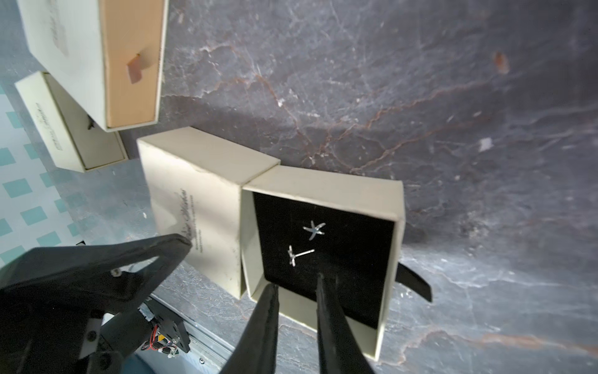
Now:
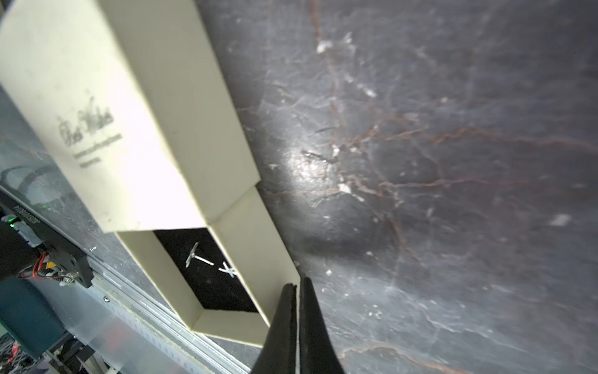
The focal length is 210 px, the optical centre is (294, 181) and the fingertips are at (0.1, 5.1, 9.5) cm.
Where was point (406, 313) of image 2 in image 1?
[430, 282]
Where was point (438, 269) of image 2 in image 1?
[428, 225]
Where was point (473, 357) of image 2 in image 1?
[518, 312]
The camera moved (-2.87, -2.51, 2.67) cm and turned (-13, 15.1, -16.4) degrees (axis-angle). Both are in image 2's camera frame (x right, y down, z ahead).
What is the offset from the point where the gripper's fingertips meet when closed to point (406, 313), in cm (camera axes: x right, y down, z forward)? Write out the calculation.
Same point in image 1: (430, 282)
Lens distortion: small
With the camera's turn undone = (430, 282) rotated by (13, -15.1, 16.4) degrees = (334, 242)
Disparity in x = 334 − 406 = -72 px
Pixels from centre = 334 − 294 = 40 px
Depth = (focal length × move right − pixels from centre × move ahead) ÷ disparity = (210 × (-2.87) − 40 × 2.67) ÷ (-72) = (-602.7 − 106.8) ÷ (-72) = -709.5 ÷ (-72) = 9.9 cm
Right of the camera ≈ 5.3 cm
Down from the camera ≈ 5.8 cm
Offset = (right, down, depth) − fingertips = (5.3, 5.8, 9.9) − (0.1, 5.1, 9.5) = (5.2, 0.7, 0.4) cm
Between the fingers? no
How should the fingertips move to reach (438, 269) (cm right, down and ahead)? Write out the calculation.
Same point in image 1: (428, 225)
Lens distortion: small
With the camera's turn undone = (428, 225) rotated by (13, -15.1, 16.4) degrees = (349, 199)
Disparity in x = 349 − 438 = -89 px
Pixels from centre = 349 − 294 = 55 px
Depth = (focal length × move right − pixels from centre × move ahead) ÷ disparity = (210 × (-2.87) − 55 × 2.67) ÷ (-89) = (-602.7 − 146.85) ÷ (-89) = -749.55 ÷ (-89) = 8.4 cm
Right of the camera ≈ 5.8 cm
Down from the camera ≈ 3.3 cm
Offset = (right, down, depth) − fingertips = (5.8, 3.3, 8.4) − (0.1, 5.1, 9.5) = (5.7, -1.8, -1.1) cm
Between the fingers? no
